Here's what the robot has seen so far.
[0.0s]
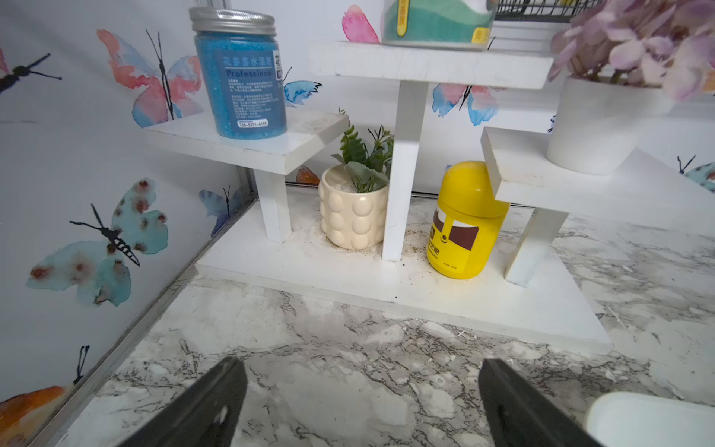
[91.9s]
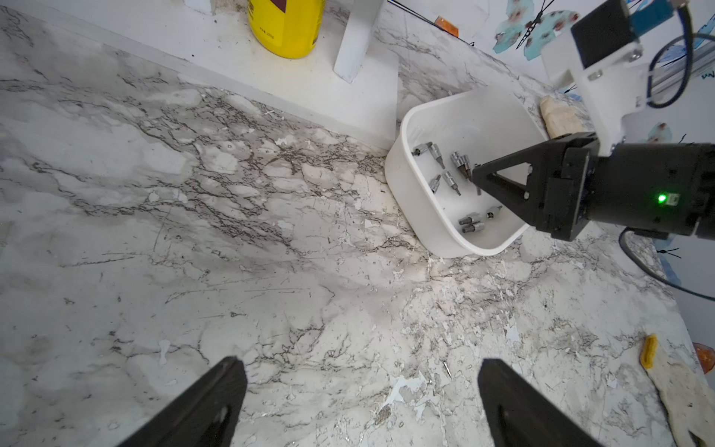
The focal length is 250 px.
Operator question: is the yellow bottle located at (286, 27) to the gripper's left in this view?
yes
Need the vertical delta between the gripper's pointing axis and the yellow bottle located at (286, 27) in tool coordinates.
up: 142 mm
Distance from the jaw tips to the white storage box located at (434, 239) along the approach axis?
164 mm
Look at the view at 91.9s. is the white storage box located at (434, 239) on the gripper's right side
yes
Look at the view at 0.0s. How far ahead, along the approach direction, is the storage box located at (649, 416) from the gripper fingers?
29 mm
